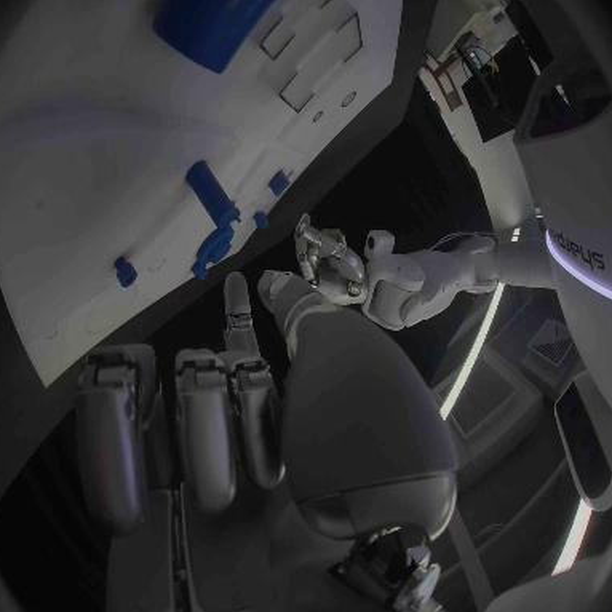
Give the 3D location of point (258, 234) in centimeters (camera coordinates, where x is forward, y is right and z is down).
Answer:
(46.7, -10.6, -13.1)

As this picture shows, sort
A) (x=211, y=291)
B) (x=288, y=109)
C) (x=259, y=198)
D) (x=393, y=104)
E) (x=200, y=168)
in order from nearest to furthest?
(x=200, y=168) → (x=288, y=109) → (x=259, y=198) → (x=393, y=104) → (x=211, y=291)

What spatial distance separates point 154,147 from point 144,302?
200mm

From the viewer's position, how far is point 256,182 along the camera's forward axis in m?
0.24

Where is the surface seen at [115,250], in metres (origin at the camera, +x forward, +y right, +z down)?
(0.104, -0.122, -0.032)

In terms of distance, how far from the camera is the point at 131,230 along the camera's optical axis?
107mm

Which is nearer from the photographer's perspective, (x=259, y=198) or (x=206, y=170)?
(x=206, y=170)

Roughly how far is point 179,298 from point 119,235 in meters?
0.28

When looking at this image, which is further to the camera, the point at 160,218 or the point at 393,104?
the point at 393,104

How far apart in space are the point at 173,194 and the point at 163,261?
0.330 feet

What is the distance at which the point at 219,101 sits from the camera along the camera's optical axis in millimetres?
107

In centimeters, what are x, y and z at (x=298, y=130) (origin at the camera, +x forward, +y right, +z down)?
(20.7, -0.6, -15.4)

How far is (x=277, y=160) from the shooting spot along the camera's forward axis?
0.23 metres

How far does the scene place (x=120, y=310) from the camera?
17.9 cm

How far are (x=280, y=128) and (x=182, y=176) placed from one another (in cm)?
11.4

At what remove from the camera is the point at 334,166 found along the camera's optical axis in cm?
50.8

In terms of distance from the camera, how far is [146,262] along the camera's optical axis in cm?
15.9

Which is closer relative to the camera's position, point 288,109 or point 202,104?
point 202,104

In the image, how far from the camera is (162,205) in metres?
0.12

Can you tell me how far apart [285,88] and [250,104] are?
0.03 meters

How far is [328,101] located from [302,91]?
0.09 metres

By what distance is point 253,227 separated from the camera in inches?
15.20

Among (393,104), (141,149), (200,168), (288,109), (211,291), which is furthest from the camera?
(211,291)
